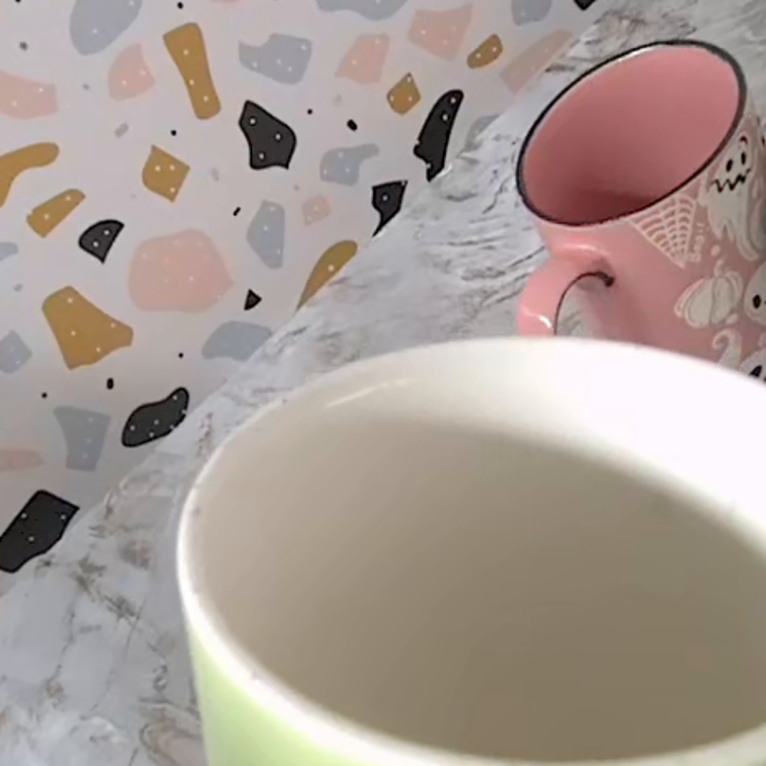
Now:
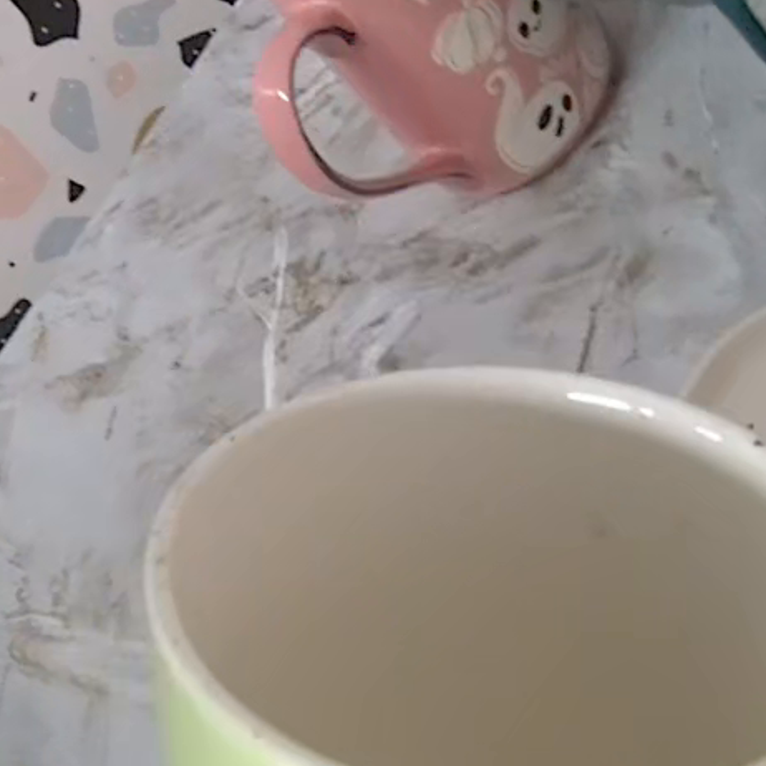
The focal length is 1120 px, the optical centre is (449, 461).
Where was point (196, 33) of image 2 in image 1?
[389, 182]
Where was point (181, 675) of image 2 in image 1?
moved
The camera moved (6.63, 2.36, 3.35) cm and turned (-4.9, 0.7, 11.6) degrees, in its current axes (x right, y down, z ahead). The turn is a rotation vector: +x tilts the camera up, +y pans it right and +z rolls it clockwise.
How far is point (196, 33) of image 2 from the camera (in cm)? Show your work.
Match in image 1: (389, 182)
Lens distortion: small, but non-square pixels can throw off triangulation
Depth by eye ≈ 67.1 cm
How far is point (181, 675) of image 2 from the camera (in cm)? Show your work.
Match in image 1: it moved, so can't triangulate
Depth by eye ≈ 10.6 cm
